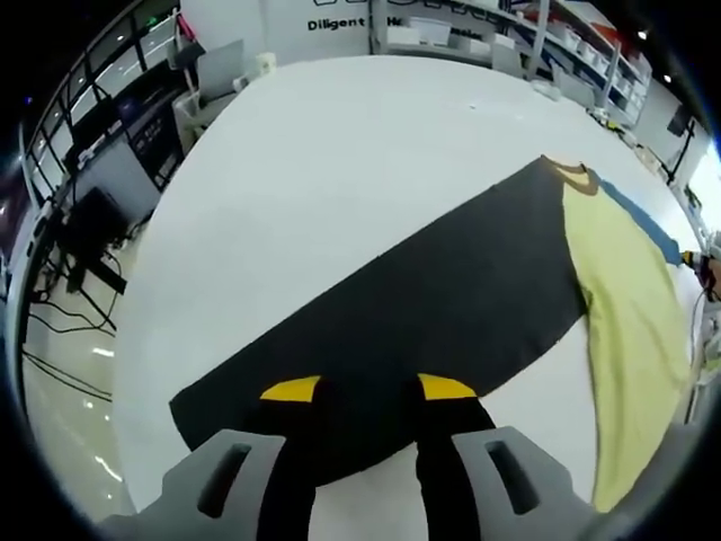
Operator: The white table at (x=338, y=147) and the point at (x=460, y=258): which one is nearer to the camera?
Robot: the point at (x=460, y=258)
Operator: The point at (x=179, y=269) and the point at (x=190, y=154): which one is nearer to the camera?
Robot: the point at (x=179, y=269)
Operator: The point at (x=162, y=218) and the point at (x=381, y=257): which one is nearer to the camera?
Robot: the point at (x=381, y=257)
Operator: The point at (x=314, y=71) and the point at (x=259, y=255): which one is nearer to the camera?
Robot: the point at (x=259, y=255)
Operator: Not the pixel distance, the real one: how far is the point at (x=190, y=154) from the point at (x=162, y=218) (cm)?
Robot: 14.7 cm
